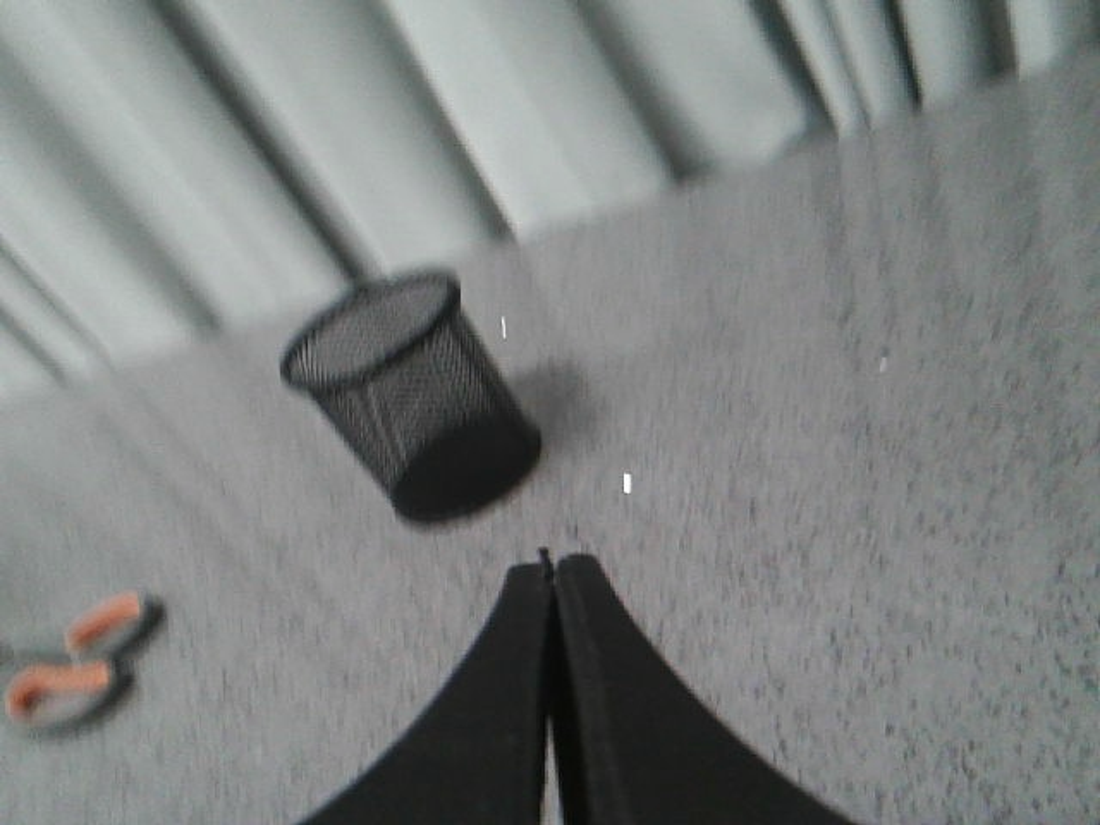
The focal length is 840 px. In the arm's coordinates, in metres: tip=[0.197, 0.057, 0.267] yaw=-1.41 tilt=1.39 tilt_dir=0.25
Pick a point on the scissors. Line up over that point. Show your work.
Scissors: at (78, 667)
Going straight down, the gripper lands: below the picture
Gap right in the picture ~ -0.324 m
Gap up in the picture ~ 0.210 m
Picture right, in the arm's axes = (cos(yaw), sin(yaw)) = (cos(-1.41), sin(-1.41)) = (0.160, -0.987)
Picture up, in the arm's axes = (-sin(yaw), cos(yaw)) = (0.987, 0.160)
Move = gap right * picture right + gap up * picture up = -0.324 * (0.160, -0.987) + 0.210 * (0.987, 0.160) = (0.155, 0.353) m
Target = tip + move = (0.197, 0.057) + (0.155, 0.353) = (0.352, 0.410) m
Distance to move = sqrt(0.155**2 + 0.353**2) = 0.386 m
Lined up before moving (within 0.02 m)? 0.386 >= 0.02, so no
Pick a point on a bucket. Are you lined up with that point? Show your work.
Bucket: at (409, 418)
Going straight down, the gripper lands: below the picture
Gap right in the picture ~ -0.104 m
Gap up in the picture ~ 0.222 m
Picture right, in the arm's axes = (cos(yaw), sin(yaw)) = (cos(-1.41), sin(-1.41)) = (0.160, -0.987)
Picture up, in the arm's axes = (-sin(yaw), cos(yaw)) = (0.987, 0.160)
Move = gap right * picture right + gap up * picture up = -0.104 * (0.160, -0.987) + 0.222 * (0.987, 0.160) = (0.202, 0.138) m
Target = tip + move = (0.197, 0.057) + (0.202, 0.138) = (0.399, 0.195) m
Distance to move = sqrt(0.202**2 + 0.138**2) = 0.245 m
Lined up (within 0.02 m)? 0.245 >= 0.02, so no
